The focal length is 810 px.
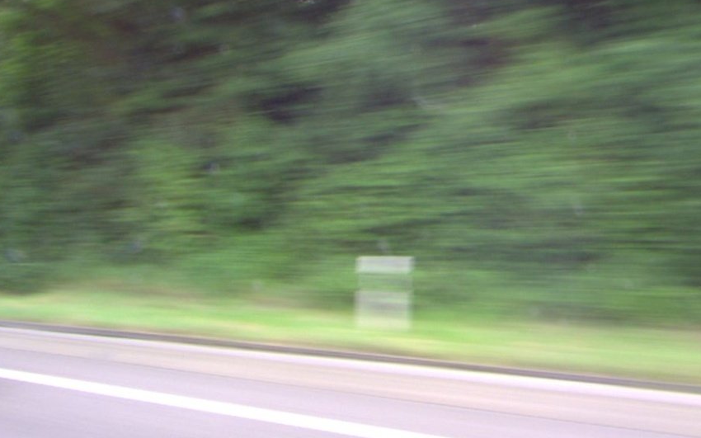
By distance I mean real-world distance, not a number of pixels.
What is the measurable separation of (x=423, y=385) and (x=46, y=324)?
31.0ft

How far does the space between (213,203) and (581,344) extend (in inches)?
425

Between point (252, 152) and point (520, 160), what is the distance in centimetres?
648

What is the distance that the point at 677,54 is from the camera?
12.1m

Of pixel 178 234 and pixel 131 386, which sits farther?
pixel 178 234

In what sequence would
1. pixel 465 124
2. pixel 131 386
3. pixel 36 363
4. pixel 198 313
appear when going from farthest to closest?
pixel 198 313 → pixel 465 124 → pixel 36 363 → pixel 131 386

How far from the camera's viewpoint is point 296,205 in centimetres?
1774

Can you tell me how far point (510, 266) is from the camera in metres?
12.4

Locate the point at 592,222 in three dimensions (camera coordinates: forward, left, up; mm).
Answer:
(11405, -3511, -45)

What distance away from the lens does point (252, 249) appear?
17139mm

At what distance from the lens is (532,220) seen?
1212 centimetres

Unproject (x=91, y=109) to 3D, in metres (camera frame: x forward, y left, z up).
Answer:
(21.69, 6.24, 2.60)

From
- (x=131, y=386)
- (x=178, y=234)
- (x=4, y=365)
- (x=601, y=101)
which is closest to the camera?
(x=4, y=365)

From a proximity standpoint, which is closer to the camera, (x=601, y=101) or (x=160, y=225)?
(x=601, y=101)

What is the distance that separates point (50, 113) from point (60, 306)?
9.35 meters

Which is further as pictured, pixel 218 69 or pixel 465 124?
pixel 218 69

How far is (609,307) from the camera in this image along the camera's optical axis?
10743mm

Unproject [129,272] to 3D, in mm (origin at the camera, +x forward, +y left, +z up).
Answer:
(18801, 4654, -1125)

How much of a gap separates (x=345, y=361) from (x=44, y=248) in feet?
45.0

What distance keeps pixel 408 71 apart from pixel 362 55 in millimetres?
864

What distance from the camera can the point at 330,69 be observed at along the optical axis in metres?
15.7

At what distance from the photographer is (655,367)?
8.02m

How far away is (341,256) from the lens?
15.2 metres
